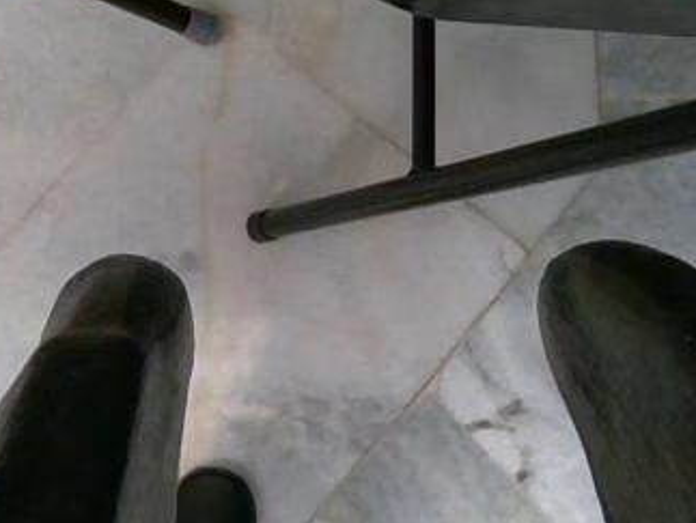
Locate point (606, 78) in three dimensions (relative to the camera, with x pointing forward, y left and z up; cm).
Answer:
(70.1, -19.9, 14.3)

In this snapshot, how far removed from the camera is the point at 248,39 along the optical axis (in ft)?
2.189

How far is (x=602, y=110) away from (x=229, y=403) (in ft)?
1.201

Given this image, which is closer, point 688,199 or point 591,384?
point 591,384

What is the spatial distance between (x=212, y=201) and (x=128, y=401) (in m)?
0.599

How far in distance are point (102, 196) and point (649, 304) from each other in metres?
0.604

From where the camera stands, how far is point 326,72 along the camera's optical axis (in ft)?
2.203

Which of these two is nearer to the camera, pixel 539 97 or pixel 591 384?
pixel 591 384

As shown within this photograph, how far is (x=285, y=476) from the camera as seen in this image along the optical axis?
0.649m

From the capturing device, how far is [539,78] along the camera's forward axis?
2.278 feet

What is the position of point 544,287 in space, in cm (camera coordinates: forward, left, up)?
(11.0, -2.4, -0.3)

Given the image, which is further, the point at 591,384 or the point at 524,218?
the point at 524,218

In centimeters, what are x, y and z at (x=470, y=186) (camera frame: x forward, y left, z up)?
(46.1, -6.2, 3.9)

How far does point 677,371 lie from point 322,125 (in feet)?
1.985

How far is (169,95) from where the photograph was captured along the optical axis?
2.158 feet

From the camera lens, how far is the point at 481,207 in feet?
2.233

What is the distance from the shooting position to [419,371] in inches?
26.18

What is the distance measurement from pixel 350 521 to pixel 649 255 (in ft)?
1.927

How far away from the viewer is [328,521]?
0.650 meters

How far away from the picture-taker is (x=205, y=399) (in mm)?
648

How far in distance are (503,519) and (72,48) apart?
48.4cm
